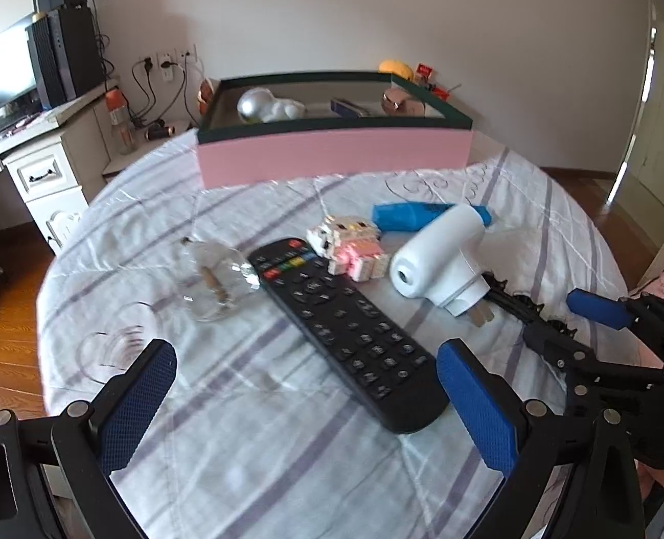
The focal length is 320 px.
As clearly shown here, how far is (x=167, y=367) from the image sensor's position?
96 mm

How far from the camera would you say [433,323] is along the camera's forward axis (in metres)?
0.179

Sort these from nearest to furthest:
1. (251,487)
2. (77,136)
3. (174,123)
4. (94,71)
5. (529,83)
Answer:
1. (251,487)
2. (77,136)
3. (94,71)
4. (174,123)
5. (529,83)

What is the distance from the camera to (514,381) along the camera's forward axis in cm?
15.0

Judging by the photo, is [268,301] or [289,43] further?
[289,43]

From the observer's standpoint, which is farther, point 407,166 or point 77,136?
point 77,136

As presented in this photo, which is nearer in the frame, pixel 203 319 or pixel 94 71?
pixel 203 319

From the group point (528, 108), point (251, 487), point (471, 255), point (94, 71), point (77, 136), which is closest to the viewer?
point (251, 487)

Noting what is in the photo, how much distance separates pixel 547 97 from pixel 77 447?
2284 millimetres

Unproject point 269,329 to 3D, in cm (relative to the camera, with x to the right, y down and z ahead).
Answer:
(-3.5, 3.4, 17.3)

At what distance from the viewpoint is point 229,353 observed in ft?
0.526

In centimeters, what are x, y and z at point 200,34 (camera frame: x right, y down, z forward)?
(-51.6, -95.3, 93.4)

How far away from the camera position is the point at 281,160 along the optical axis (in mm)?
275

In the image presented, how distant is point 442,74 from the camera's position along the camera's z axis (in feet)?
4.176

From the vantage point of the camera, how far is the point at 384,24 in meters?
1.060

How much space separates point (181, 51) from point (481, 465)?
1.471 meters

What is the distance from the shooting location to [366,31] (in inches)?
42.37

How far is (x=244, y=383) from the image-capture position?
0.149 meters

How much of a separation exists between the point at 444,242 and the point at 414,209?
0.073 meters

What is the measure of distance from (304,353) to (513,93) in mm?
1941

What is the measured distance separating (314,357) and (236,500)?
0.085 metres

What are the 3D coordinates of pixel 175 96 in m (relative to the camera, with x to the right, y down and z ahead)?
(-0.663, -0.741, 1.083)

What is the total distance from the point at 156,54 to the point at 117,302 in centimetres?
132.0
